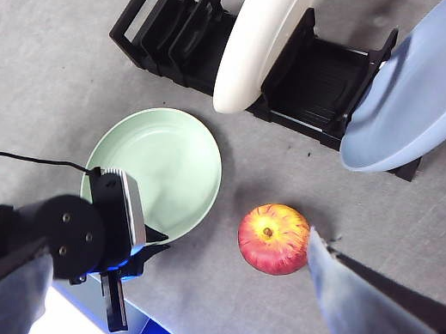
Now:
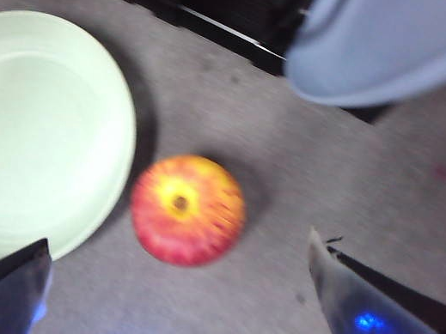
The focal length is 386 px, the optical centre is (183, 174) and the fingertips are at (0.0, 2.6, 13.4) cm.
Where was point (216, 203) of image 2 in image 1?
[290, 232]
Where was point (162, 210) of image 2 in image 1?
[257, 236]
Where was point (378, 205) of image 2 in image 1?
[414, 236]
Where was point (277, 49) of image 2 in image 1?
[336, 134]
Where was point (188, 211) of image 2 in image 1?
[272, 237]
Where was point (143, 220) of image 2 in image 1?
[245, 242]
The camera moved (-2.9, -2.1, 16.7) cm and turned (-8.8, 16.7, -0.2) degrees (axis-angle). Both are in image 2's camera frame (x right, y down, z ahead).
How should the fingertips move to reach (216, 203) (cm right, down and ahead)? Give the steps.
Same point in image 1: (290, 232)
Lens distortion: small
Corrected for the turn = (290, 232) rotated by (8.8, -16.7, 0.2) degrees = (174, 171)
Shift in x = 174 - 216 = -42 px
Pixels from centre = 174 - 183 = -9 px
Depth = (focal length * move right - pixels from centre * move ahead) / shift = (386 * (-2.9) - (-9) * 16.7) / (-42) = (-1119.4 - (-150.3)) / (-42) = -969.1 / (-42) = 23.1 cm
Right of the camera = (x - centre x) * depth / focal length = (216 - 183) * 23.1 / 386 = 2.0 cm
Down from the camera = (y - centre y) * depth / focal length = (203 - 174) * 23.1 / 386 = 1.7 cm
From the fingertips = (right, down, depth) - fingertips = (2.0, 1.7, 23.1) - (0.0, 2.6, 13.4) = (2.0, -0.9, 9.7) cm
Would the fingertips close on that exact spot? no
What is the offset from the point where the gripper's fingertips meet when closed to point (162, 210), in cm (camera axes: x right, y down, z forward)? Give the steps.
Same point in image 1: (257, 236)
Lens distortion: small
Corrected for the turn = (257, 236) rotated by (8.8, -16.7, 0.2) degrees = (143, 175)
Shift in y = 175 - 210 = -35 px
Pixels from centre = 175 - 174 = 1 px
Depth = (focal length * move down - pixels from centre * move ahead) / shift = (386 * (-2.1) - 1 * 16.7) / (-35) = (-810.6 - 16.7) / (-35) = -827.3 / (-35) = 23.6 cm
Right of the camera = (x - centre x) * depth / focal length = (162 - 183) * 23.6 / 386 = -1.3 cm
Down from the camera = (y - centre y) * depth / focal length = (210 - 174) * 23.6 / 386 = 2.2 cm
From the fingertips = (right, down, depth) - fingertips = (-1.3, 2.2, 23.6) - (0.0, 2.6, 13.4) = (-1.3, -0.4, 10.2) cm
Would the fingertips close on that exact spot? no
